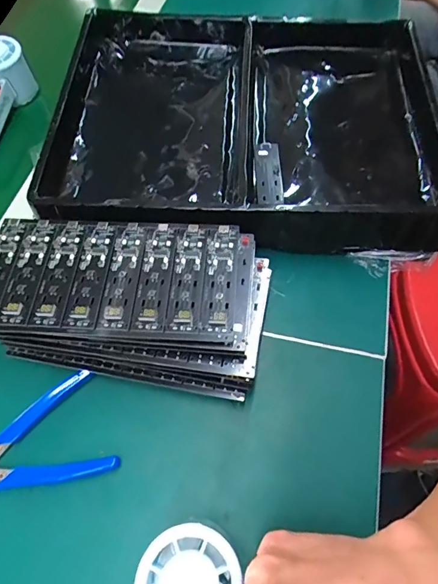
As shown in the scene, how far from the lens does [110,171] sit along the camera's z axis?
16.06 inches

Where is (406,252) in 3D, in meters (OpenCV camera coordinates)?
(0.168, -0.036, 0.372)

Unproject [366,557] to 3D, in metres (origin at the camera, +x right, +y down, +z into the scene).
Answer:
(0.072, 0.128, 0.207)

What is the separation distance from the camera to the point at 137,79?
1.554 feet

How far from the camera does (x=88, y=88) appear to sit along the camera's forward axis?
0.449 metres

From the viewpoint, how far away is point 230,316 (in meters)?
0.302

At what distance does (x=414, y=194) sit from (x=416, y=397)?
418mm

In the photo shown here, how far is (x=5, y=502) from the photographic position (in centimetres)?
30.4

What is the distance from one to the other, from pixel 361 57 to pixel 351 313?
1.021ft

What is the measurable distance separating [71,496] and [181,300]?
0.516ft

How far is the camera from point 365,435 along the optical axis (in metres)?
0.314

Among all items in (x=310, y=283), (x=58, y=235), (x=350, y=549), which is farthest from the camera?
(x=310, y=283)

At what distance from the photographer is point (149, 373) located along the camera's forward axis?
335mm

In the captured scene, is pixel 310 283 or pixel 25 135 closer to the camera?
pixel 310 283

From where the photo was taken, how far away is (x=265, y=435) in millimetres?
316

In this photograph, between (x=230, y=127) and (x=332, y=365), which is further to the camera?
(x=230, y=127)

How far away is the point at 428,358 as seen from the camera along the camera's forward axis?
650mm

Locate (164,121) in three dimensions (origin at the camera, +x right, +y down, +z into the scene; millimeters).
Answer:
(-58, -180, 436)

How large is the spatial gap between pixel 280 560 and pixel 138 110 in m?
0.421

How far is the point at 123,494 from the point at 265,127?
359mm

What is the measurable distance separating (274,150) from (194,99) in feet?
0.382

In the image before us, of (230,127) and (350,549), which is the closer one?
(350,549)

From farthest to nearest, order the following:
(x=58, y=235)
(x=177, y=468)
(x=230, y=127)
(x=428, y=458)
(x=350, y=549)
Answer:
(x=428, y=458) > (x=230, y=127) > (x=58, y=235) > (x=177, y=468) > (x=350, y=549)
